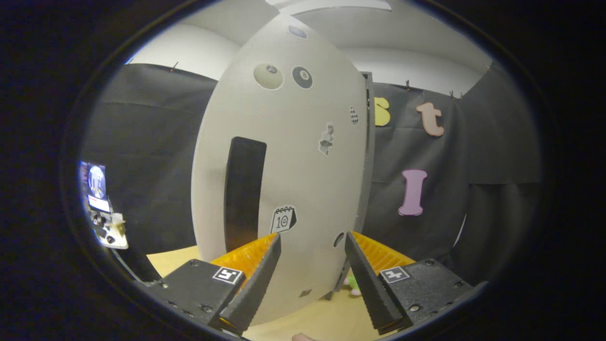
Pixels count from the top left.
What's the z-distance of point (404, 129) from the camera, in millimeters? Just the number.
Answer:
798
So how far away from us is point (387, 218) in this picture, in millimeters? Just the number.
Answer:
788
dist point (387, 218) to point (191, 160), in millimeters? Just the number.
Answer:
1394
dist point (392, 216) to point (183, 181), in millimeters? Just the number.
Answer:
1415
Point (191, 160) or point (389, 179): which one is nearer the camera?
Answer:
point (389, 179)
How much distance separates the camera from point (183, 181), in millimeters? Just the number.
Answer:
905
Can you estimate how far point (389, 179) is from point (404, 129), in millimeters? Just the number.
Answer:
379
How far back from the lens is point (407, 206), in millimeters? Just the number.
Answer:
743
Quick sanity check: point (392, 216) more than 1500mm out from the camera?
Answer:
no
